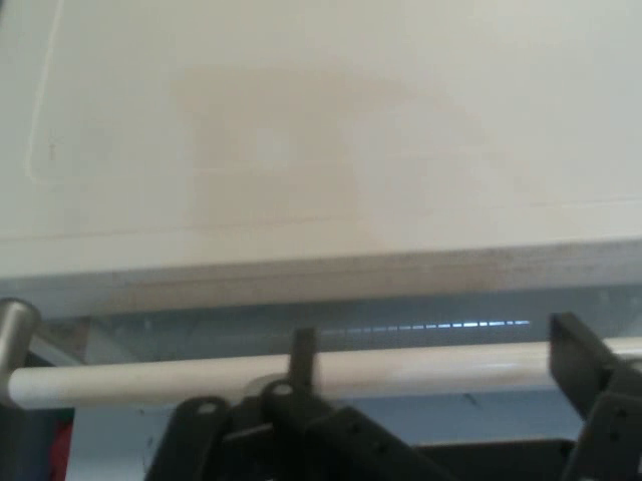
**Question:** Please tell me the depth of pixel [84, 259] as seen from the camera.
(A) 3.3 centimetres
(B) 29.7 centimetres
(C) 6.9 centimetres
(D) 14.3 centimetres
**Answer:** (B)

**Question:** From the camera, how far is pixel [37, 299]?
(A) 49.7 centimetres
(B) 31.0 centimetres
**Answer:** (B)

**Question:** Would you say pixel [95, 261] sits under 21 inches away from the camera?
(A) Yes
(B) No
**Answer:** (A)

